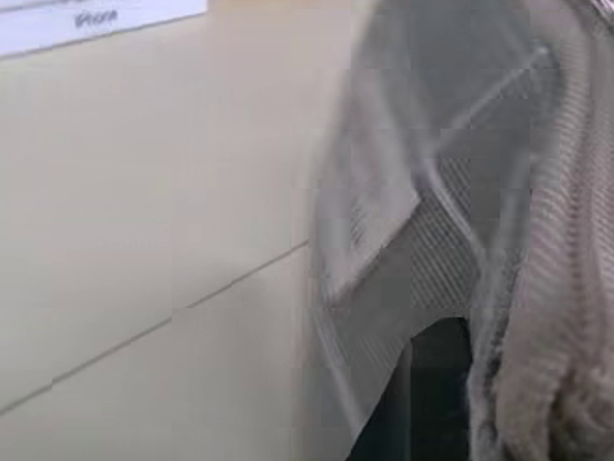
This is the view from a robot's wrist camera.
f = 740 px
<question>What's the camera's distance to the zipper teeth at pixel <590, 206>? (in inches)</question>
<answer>2.7 in</answer>
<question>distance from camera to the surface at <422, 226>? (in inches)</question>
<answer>4.6 in</answer>
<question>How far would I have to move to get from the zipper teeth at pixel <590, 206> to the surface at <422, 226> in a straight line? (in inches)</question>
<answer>2.0 in</answer>
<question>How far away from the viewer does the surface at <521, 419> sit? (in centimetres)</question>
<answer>5.4 cm</answer>
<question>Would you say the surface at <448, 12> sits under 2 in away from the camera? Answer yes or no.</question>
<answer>No</answer>
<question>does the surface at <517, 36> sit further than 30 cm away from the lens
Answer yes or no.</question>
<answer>No</answer>
